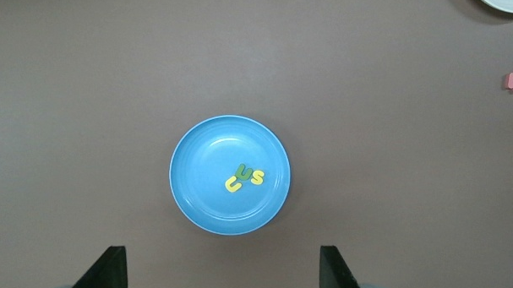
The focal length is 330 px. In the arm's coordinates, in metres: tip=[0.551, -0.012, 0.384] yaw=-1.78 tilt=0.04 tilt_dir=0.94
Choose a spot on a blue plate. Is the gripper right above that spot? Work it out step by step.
Blue plate: pixel (201, 192)
Where the gripper would land: (248, 149)
Error right in the picture: about -0.081 m
Error up in the picture: about -0.072 m
Picture right, in the arm's axes = (cos(yaw), sin(yaw)) = (cos(-1.78), sin(-1.78)) = (-0.208, -0.978)
Picture up, in the arm's axes = (-sin(yaw), cos(yaw)) = (0.978, -0.208)
Move = error right * picture right + error up * picture up = -0.081 * (-0.208, -0.978) + (-0.072) * (0.978, -0.208) = (-0.054, 0.094) m
Goal = tip + move = (0.551, -0.012) + (-0.054, 0.094) = (0.497, 0.082) m
Distance to move = sqrt((-0.054)^2 + 0.094^2) = 0.108 m
Lined up (within 0.02 m)? 0.108 >= 0.02, so no
